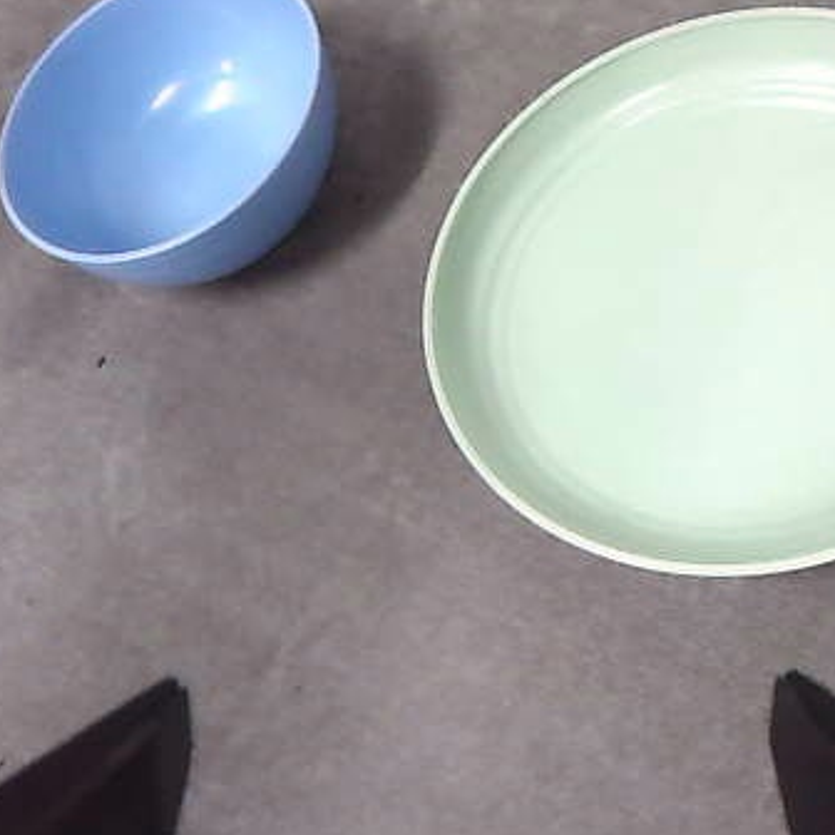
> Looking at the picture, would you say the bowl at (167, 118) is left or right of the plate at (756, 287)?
Left
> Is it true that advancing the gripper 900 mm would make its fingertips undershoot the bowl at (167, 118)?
No
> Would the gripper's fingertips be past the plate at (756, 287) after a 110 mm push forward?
No
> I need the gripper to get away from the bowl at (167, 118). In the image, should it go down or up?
Down
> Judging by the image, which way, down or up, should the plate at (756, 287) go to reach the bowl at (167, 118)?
Up
